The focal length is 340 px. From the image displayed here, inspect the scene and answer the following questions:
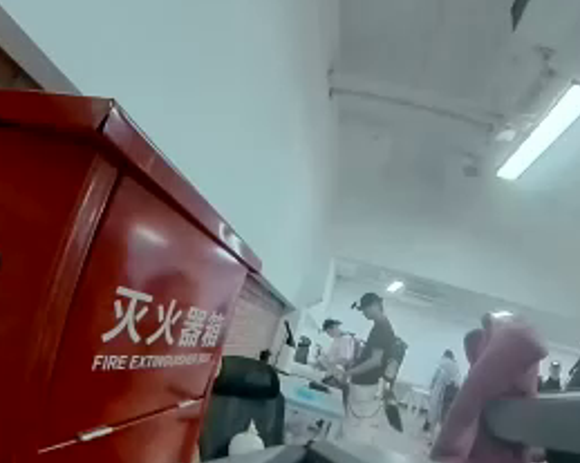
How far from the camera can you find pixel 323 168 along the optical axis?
281.7 cm

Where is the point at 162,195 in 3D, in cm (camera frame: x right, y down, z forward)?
(-10.0, -2.9, 26.0)

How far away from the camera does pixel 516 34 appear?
182.4 cm

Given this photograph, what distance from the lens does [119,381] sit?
0.809 feet

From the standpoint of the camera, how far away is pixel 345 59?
8.307ft

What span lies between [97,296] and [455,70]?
9.063 ft

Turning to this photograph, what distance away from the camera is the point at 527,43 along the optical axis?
184.4 centimetres

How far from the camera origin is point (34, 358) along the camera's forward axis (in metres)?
0.167

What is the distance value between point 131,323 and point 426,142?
3.117 metres

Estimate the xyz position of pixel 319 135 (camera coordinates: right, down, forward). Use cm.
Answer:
(19.8, -67.3, 234.6)

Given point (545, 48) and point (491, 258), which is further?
point (491, 258)

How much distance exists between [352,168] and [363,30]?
1564mm

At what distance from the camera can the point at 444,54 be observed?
220.0cm

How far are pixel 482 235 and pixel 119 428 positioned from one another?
146.13 inches

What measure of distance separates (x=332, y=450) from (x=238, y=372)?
4.618 ft

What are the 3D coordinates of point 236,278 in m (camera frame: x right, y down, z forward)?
(-0.076, 0.065, 0.470)

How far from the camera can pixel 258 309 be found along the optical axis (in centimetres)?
232.0

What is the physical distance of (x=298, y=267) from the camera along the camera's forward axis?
258.3 cm

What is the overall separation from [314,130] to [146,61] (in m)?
1.655

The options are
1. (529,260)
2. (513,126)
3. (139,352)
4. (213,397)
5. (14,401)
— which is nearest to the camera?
(14,401)

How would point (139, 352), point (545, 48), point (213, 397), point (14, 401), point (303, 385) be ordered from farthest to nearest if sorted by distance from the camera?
1. point (303, 385)
2. point (545, 48)
3. point (213, 397)
4. point (139, 352)
5. point (14, 401)

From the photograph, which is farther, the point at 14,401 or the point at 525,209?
the point at 525,209

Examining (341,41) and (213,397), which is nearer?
(213,397)
